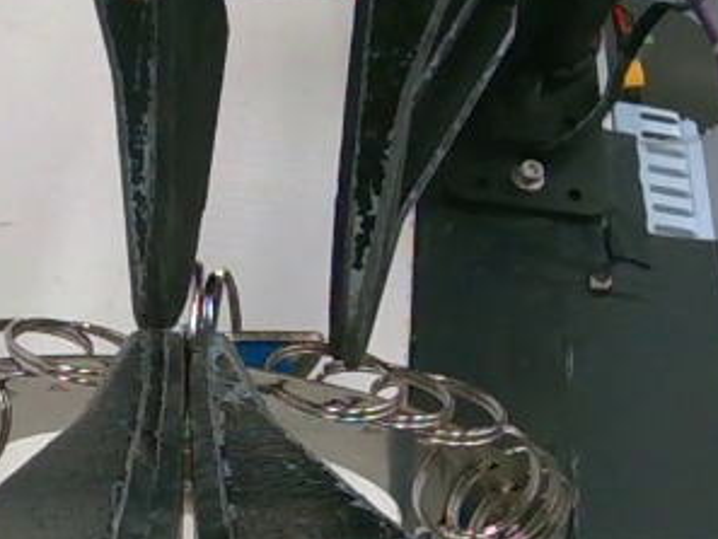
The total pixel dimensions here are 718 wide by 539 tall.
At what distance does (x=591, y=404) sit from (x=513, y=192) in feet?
0.312

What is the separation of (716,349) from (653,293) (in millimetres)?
32

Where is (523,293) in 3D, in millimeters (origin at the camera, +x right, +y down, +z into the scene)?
(64, 9, 437)

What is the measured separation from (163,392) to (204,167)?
0.212 feet

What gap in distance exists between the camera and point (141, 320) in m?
0.160

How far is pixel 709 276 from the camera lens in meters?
0.458

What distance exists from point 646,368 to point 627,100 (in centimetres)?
13.6

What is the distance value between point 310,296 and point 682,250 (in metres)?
0.160

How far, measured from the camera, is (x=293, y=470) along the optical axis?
0.094m

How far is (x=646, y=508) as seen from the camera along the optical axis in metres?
0.401

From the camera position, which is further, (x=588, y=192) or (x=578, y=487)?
(x=588, y=192)

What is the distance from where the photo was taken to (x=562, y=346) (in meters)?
0.428

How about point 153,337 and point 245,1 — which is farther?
point 245,1

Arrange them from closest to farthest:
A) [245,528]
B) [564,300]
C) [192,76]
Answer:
1. [245,528]
2. [192,76]
3. [564,300]

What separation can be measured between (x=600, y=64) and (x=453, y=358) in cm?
17.8

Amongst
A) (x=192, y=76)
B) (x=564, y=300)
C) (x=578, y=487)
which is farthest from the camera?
(x=564, y=300)

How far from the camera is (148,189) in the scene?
15.4 centimetres

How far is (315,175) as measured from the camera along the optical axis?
447mm

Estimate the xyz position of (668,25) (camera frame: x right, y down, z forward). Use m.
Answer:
(0.148, -0.119, 0.532)

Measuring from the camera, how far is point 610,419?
0.416 m

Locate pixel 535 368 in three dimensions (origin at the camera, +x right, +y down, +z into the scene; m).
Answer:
(0.066, 0.038, 0.421)

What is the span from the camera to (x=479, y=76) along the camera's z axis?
7.46 inches

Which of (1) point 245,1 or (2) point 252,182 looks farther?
(1) point 245,1
